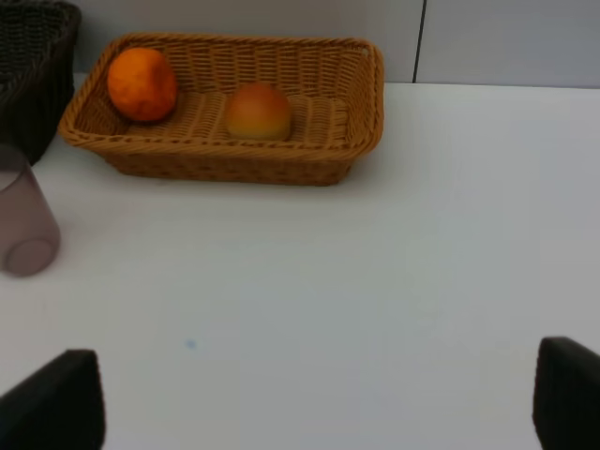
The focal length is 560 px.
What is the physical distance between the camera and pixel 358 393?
39.7 centimetres

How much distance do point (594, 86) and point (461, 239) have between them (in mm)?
291

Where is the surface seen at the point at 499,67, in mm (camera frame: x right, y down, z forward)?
(222, -180, 630)

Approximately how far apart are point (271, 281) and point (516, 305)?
19.4 centimetres

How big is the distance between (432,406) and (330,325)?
0.094 metres

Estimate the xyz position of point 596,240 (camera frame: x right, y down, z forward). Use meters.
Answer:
(0.254, 0.009, 0.485)

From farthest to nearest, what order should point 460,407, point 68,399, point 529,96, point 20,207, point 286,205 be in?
point 529,96 → point 286,205 → point 20,207 → point 460,407 → point 68,399

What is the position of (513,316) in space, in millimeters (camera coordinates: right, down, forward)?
(165, 67, 437)

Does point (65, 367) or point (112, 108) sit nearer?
point (65, 367)

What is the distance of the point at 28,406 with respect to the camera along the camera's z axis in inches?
3.63

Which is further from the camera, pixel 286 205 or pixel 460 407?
pixel 286 205

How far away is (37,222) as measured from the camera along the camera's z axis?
0.460 m

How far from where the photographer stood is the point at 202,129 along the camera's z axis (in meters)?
0.599

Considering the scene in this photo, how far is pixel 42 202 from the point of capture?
0.467m

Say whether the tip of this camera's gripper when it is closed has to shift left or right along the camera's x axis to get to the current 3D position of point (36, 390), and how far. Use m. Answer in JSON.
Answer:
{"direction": "left", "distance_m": 0.049}

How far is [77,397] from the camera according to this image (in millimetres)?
107

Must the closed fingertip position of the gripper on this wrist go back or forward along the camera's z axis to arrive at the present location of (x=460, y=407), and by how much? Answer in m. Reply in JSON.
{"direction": "forward", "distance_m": 0.268}

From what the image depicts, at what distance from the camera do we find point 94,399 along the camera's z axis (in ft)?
0.378

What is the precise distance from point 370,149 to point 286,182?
9.4 cm

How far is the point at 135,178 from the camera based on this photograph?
1.847 feet

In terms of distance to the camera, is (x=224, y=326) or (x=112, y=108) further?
(x=112, y=108)

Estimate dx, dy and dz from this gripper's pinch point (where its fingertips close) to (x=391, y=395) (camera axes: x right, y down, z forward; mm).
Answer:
(60, 85, 276)

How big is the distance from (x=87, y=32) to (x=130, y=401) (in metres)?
0.441

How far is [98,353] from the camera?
1.401 feet

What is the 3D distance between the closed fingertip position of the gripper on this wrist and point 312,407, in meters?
0.286

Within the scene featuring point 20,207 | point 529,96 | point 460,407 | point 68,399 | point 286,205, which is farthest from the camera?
point 529,96

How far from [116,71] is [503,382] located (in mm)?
447
